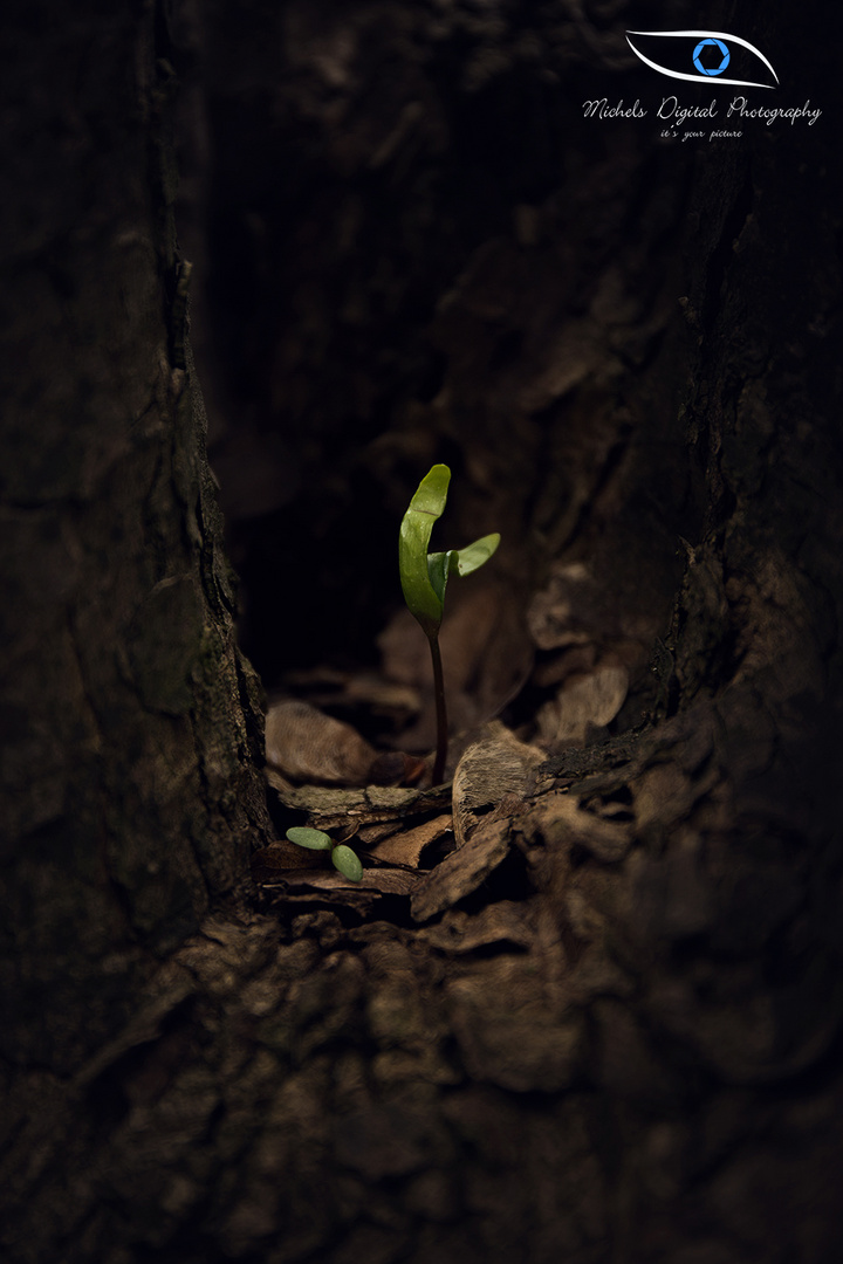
Question: how much further is the sprout stem near x=439, y=711 than the wood chip near x=492, y=775 from the cam
In cm, please.
Answer: About 2.3 centimeters.

Question: camera to the spot at x=258, y=926 distance pls
In cm, please.
Answer: About 9.8 centimeters.

Question: From this vantage point, how far off is the spot at x=779, y=246 (cm)?
Answer: About 10.4 centimeters.

Question: What's the distance to the spot at x=74, y=458 from the camera position (cm)?
Answer: About 8.9 centimeters.

Question: How far do you reckon the sprout stem near x=439, y=711 is from the wood chip near x=492, y=775 (cm)?
Answer: About 2.5 centimeters.

Question: Guess how far the spot at x=377, y=507 is from the lens. In cm, please.
Answer: About 19.7 centimeters.

Question: In the actual world, the spot at x=779, y=246 is how far from the spot at x=258, y=926 (cm)?
Answer: About 9.4 centimeters.

